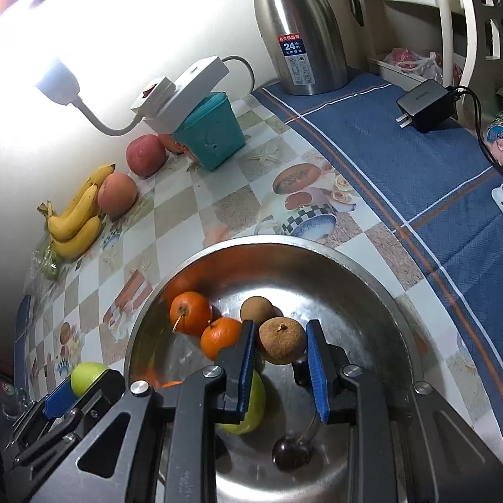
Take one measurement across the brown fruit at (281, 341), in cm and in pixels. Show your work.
Real span ~ 2.5 cm
Edges: (281, 316), (281, 365)
Apparent span = 365 - 316 = 49 px
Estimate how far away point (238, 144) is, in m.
0.289
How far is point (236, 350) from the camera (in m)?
0.094
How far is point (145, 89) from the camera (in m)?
0.179
